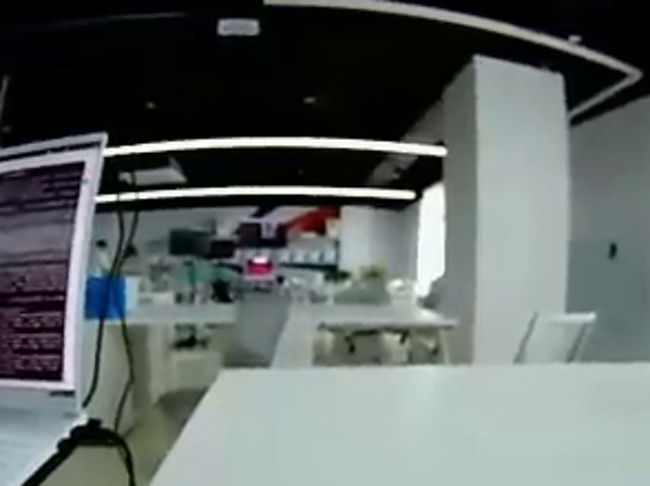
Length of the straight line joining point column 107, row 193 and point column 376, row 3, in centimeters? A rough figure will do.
It's about 402 cm.
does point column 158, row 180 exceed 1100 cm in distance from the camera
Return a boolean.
false
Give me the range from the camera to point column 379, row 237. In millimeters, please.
I'd say 5429 mm.
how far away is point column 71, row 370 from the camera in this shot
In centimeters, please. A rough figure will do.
Approximately 33 cm.
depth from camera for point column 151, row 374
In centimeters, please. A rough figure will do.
Around 299 cm.
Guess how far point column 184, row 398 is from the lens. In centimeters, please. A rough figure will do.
Roughly 311 cm.
